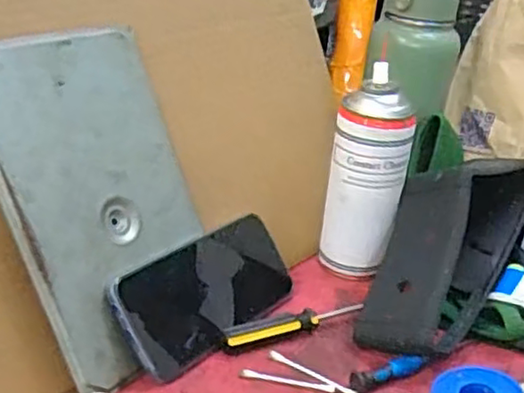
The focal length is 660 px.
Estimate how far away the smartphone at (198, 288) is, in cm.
50.9
